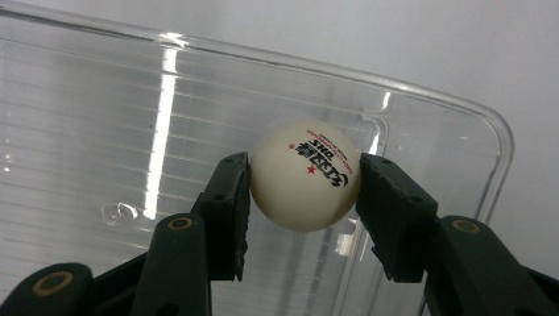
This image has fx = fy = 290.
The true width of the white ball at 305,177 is 34 mm.
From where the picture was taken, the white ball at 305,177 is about 81 mm away.
